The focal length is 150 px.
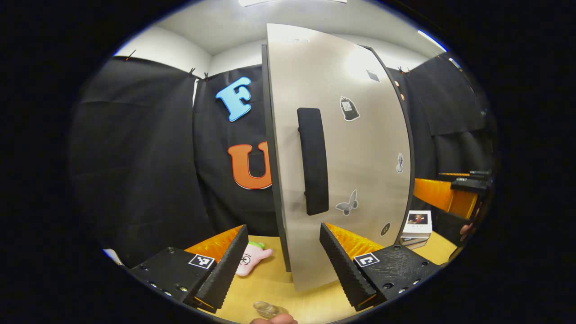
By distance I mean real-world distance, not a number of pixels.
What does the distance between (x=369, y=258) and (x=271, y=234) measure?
833mm

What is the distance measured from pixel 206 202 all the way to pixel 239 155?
38.8 cm

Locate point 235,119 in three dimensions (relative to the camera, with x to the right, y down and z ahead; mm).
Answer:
(-294, -288, 758)

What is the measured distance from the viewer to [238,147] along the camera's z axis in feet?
2.465

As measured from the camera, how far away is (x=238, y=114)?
75.2 cm

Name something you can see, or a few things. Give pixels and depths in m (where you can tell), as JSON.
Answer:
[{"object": "wooden table", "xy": [310, 305]}, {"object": "pink plush toy", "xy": [251, 259], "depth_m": 0.427}]

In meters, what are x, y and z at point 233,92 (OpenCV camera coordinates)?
(-0.326, -0.497, 0.746)

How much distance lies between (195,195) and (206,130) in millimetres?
438

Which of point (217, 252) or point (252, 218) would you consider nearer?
point (217, 252)

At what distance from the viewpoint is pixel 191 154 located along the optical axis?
2.252 ft

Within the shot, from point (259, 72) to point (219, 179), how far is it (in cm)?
79.0

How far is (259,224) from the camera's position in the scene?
0.768 meters

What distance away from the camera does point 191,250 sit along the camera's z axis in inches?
2.82

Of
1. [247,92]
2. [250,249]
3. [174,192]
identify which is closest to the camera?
[250,249]

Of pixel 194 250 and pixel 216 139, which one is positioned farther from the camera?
pixel 216 139

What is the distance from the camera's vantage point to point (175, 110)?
567mm

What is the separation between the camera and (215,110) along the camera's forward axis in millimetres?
757

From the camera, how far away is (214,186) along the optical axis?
750 millimetres
